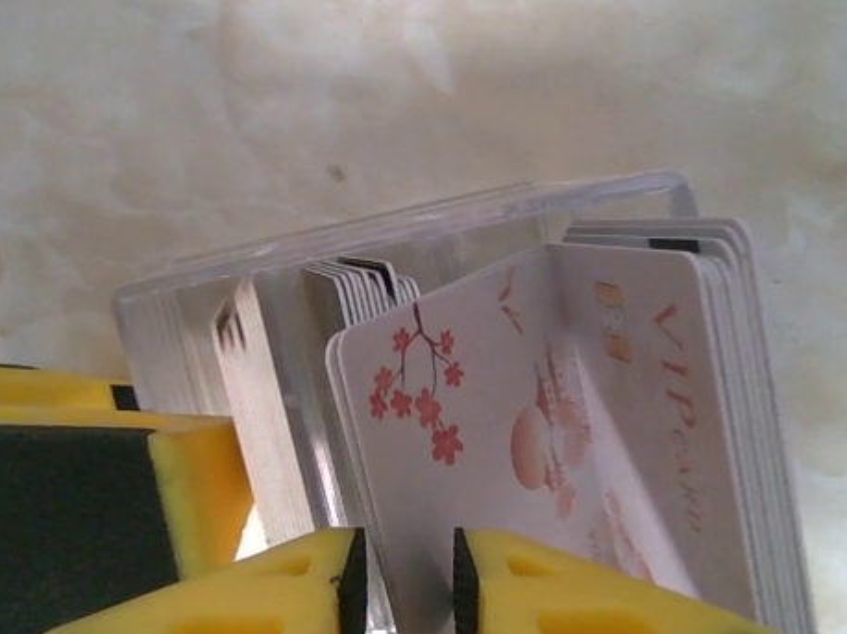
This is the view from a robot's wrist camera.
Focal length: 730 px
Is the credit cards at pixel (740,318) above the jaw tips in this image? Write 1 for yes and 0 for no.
1
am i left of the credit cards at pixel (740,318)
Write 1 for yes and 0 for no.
1
